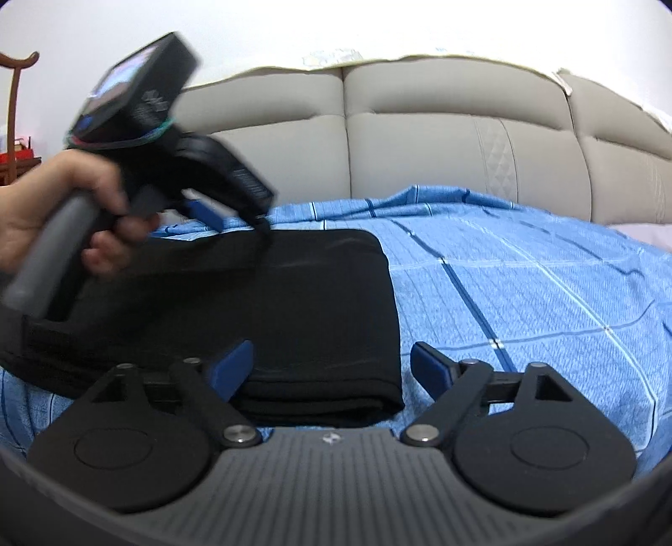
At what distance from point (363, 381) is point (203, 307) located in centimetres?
12.0

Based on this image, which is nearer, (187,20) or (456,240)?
(456,240)

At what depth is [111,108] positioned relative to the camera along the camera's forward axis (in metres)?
0.14

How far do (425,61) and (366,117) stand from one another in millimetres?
219

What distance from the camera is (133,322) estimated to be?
176 mm

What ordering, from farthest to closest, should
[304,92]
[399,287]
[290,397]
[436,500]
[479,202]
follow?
1. [304,92]
2. [479,202]
3. [399,287]
4. [290,397]
5. [436,500]

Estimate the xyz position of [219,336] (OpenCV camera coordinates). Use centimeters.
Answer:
(-6.4, 3.9, 16.4)

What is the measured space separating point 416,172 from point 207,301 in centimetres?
52.9

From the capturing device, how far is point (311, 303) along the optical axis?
0.663 feet

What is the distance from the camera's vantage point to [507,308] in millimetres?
204

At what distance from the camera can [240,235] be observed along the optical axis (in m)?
0.32

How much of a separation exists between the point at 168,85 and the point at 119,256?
12.3cm

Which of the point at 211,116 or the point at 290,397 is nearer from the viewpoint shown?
the point at 290,397

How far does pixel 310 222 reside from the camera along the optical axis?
0.51 m

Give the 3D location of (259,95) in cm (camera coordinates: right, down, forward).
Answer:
(-17.3, -39.8, 64.1)

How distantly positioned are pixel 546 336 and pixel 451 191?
452mm

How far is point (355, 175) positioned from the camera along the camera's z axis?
2.097ft

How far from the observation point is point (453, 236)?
13.59 inches

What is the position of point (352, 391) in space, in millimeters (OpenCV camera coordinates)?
(8, 50, 119)

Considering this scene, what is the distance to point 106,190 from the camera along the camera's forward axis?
0.15 meters

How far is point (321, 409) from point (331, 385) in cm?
1.1

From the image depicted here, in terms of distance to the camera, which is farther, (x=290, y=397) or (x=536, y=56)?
(x=536, y=56)

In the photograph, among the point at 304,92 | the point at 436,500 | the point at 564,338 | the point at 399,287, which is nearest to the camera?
the point at 436,500
